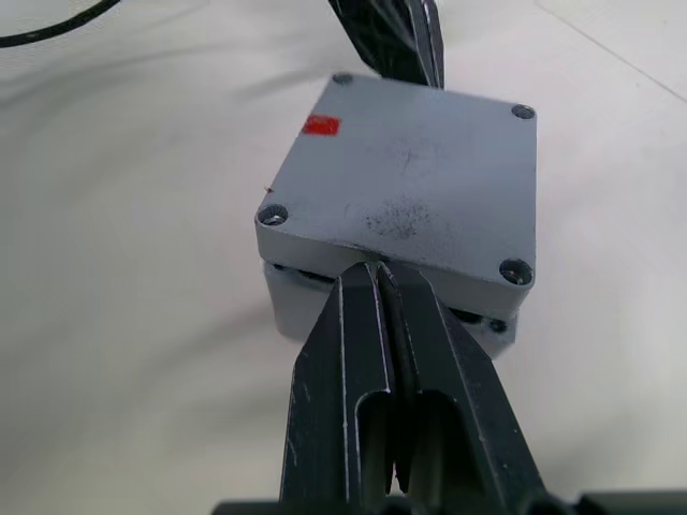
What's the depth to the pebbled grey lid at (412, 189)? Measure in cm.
10.8
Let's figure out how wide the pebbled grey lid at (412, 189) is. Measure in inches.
2.6
